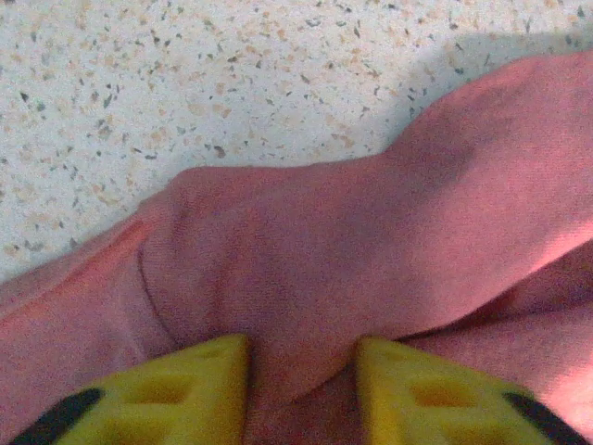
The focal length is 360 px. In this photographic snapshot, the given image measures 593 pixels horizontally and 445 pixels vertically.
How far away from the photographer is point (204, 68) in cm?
11.7

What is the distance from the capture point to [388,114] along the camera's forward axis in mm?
116

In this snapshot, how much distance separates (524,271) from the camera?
8.7 cm

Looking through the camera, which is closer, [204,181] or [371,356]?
[371,356]

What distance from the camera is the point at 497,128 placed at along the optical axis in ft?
0.318

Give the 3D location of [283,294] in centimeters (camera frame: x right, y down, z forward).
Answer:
(-0.3, 1.8, 9.2)

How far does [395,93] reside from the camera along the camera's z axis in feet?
0.384

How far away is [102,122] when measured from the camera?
114mm

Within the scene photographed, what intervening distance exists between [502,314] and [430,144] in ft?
0.163

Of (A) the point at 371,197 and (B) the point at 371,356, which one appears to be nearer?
(B) the point at 371,356

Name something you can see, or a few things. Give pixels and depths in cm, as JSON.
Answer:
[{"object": "pink cloth", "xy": [306, 279], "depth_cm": 9.2}]

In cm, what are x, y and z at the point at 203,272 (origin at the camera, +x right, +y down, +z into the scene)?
(-2.5, 1.3, 9.7)

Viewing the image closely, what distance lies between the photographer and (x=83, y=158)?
0.371 feet

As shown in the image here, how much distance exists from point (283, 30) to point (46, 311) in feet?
0.370

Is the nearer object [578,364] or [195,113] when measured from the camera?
[578,364]

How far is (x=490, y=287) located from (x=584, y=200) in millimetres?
32

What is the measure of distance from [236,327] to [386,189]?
0.054 m

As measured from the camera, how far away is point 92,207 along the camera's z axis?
0.112 meters
